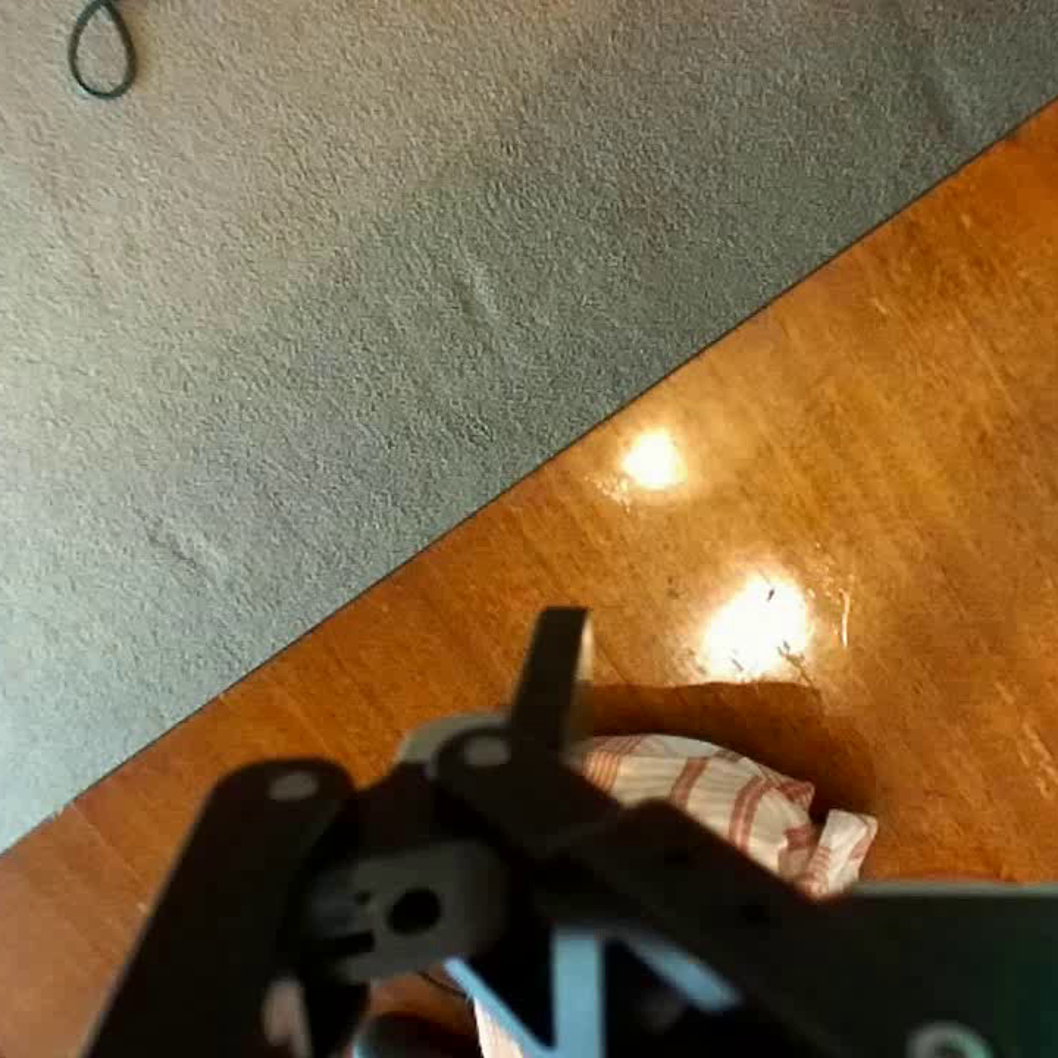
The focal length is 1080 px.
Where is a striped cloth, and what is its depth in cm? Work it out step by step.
Pixel: (739, 795)
Endpoints: (605, 737), (860, 864)
Apparent span = √((860 - 605)² + (864 - 737)²) = 285 px
True span ≈ 12.9 cm
Distance from the camera = focal length · true span / apparent span = 1080 · 12.9 / 285 = 48.9 cm
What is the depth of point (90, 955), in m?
0.65
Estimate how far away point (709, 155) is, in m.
1.26
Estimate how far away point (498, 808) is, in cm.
10.6
